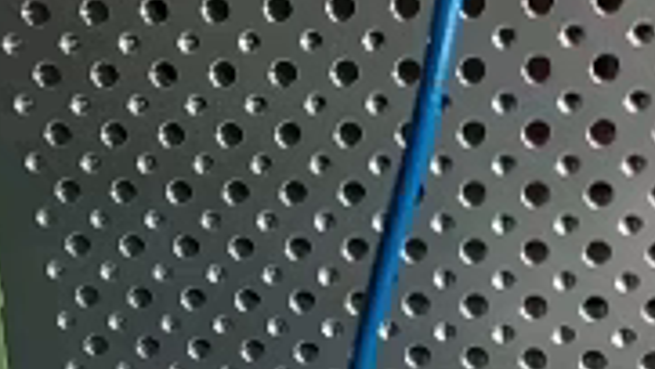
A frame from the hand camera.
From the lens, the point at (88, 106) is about thirty-eight centimetres away.
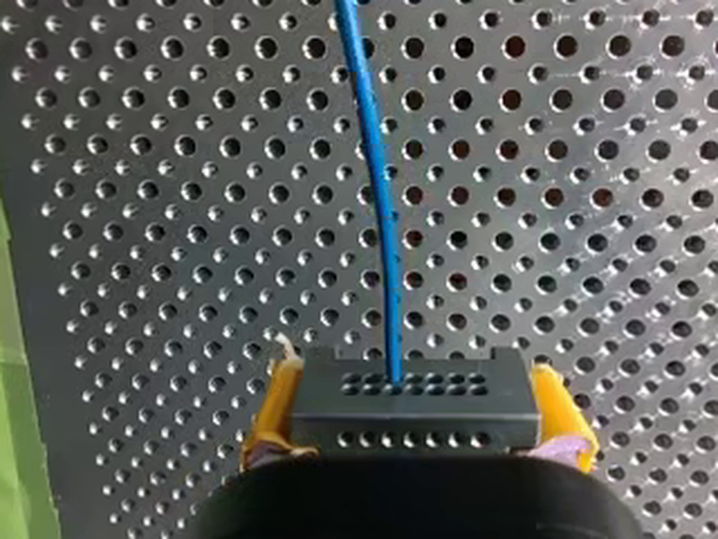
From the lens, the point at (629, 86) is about twenty-six centimetres away.
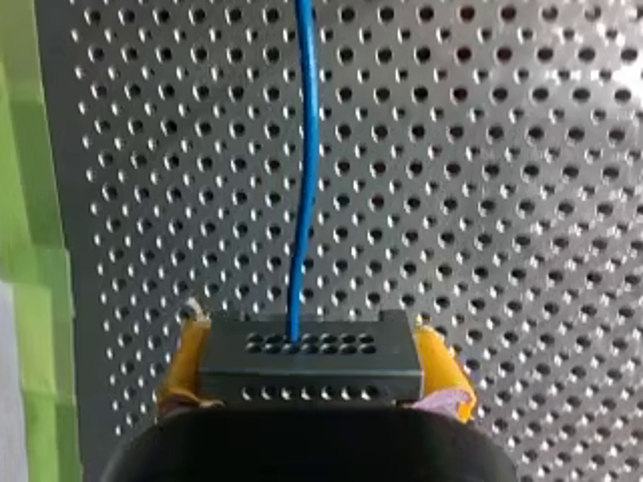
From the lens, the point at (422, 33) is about thirty-two centimetres away.
